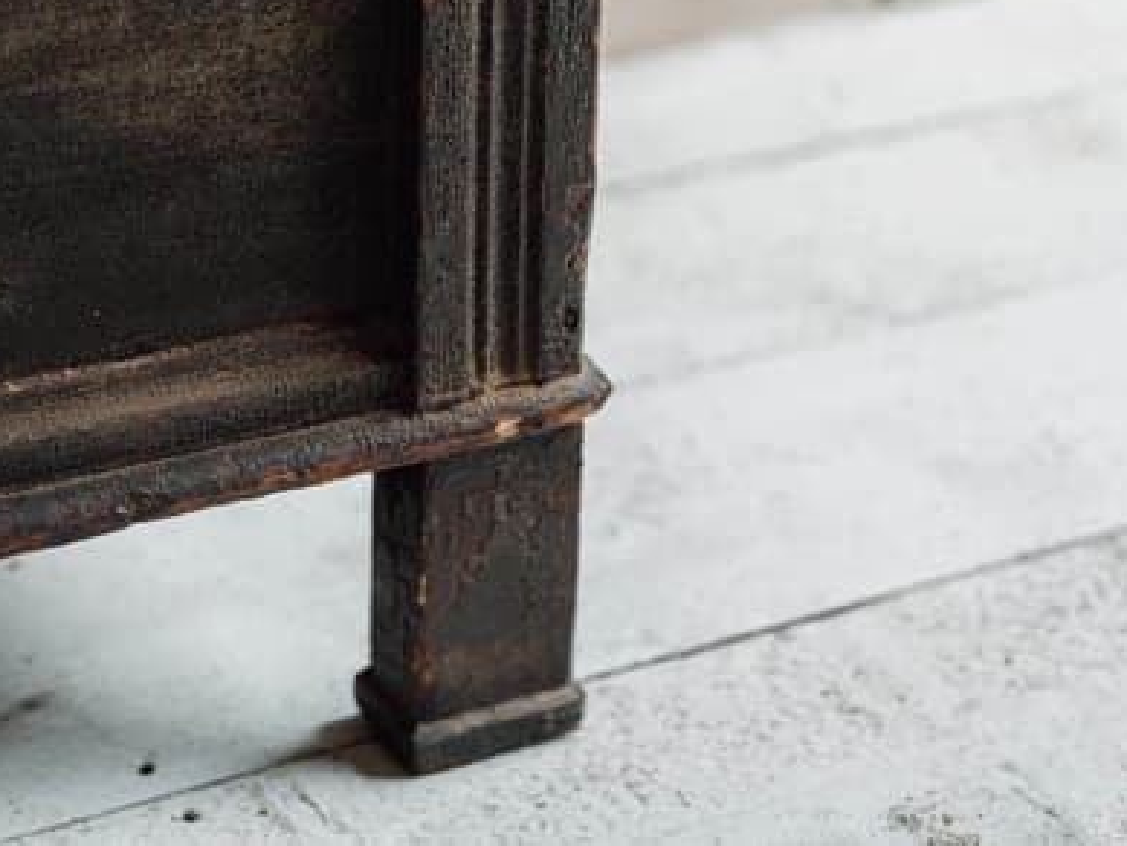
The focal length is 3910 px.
[request] Quick one: is the square wooden foot at (476, 601) under 0.03 m wide? (Y/N)
[reply] N.
[request] How long does the square wooden foot at (476, 601) measure from end to end in m? Leave out the unit.
[reply] 0.11
[request] The square wooden foot at (476, 601) — depth in m? Leave out the unit.
[reply] 1.38
